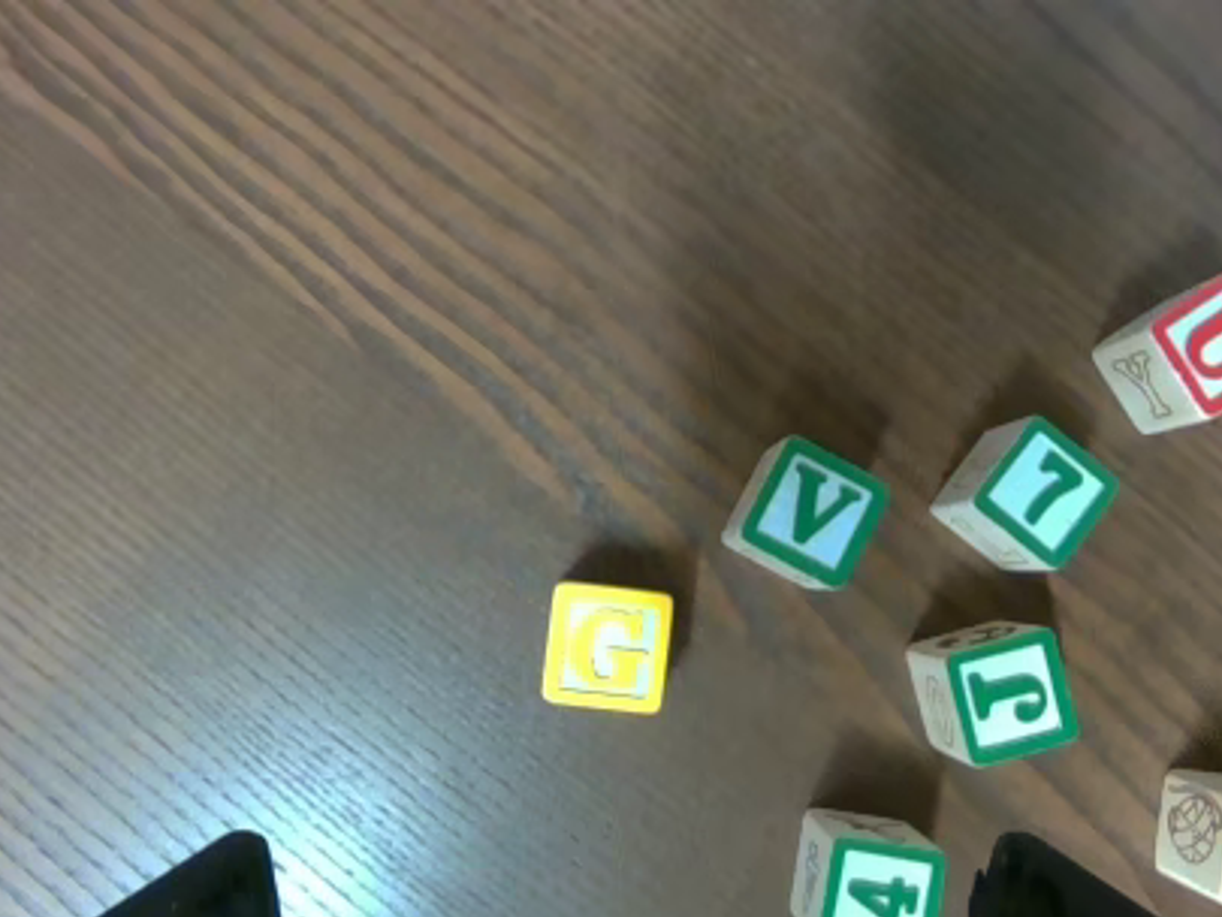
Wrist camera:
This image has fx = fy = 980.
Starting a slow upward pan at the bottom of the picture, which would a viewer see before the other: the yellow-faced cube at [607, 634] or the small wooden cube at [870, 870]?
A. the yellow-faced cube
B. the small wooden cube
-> B
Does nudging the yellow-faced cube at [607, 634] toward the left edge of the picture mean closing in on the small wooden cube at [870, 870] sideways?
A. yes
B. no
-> B
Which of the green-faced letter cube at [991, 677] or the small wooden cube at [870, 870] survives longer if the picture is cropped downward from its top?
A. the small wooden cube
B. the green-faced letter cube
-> A
